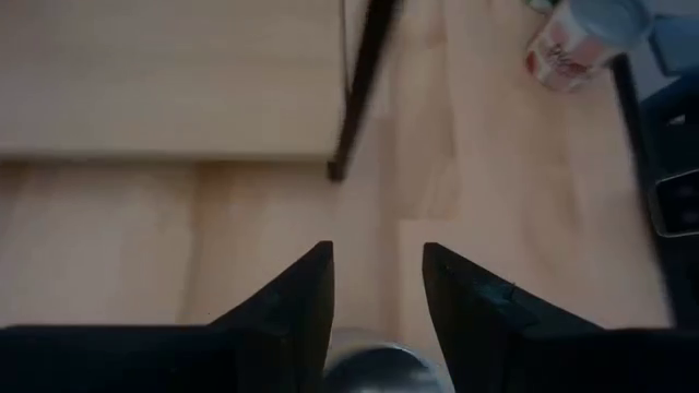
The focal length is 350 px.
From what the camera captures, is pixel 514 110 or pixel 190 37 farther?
pixel 514 110

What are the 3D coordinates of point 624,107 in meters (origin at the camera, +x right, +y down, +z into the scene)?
(0.235, -0.080, 0.301)

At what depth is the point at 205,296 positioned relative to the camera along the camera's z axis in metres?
0.215

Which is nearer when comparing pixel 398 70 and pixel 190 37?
pixel 190 37

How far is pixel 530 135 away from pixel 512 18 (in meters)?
0.118

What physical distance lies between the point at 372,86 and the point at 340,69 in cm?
10.6

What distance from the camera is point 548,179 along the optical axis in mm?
272

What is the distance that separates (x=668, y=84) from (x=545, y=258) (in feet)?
0.683

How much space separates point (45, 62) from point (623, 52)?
0.374 metres

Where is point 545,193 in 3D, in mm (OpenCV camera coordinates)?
(148, -5, 268)

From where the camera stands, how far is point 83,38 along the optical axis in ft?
0.700

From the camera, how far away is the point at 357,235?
239 millimetres

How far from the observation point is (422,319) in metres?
0.229

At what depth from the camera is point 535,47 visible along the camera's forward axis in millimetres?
283

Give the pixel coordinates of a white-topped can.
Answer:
[376,369]

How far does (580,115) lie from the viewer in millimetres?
295

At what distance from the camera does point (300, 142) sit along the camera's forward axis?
0.211 meters
